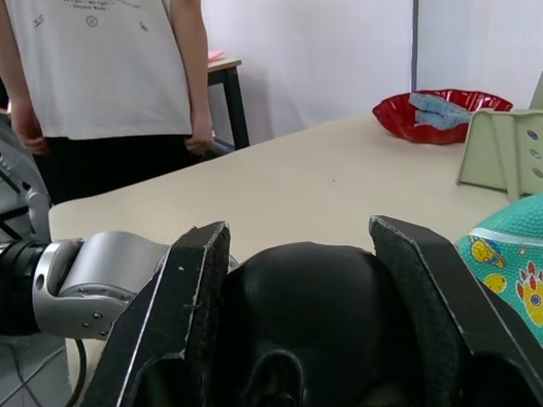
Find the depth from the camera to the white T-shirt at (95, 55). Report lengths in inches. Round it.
32 inches
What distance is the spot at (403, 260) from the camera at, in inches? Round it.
3 inches
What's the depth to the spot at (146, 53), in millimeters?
844 millimeters
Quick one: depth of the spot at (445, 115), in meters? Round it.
0.64 meters
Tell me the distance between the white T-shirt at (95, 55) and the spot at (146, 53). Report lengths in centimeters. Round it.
10 centimeters
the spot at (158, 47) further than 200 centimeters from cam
no
